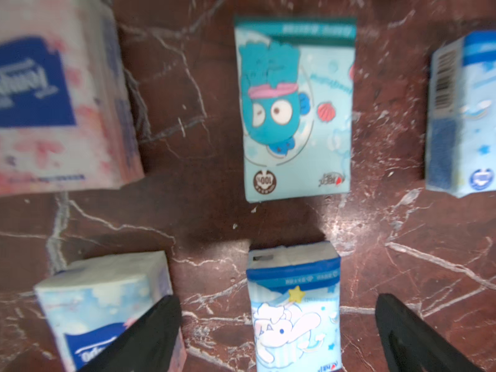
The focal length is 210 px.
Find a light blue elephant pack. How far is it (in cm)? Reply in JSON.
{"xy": [293, 275], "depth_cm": 11.1}
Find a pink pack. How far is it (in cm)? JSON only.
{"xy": [58, 135], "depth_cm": 8.3}
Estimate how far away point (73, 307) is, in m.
0.10
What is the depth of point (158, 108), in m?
0.11
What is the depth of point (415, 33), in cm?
11.6
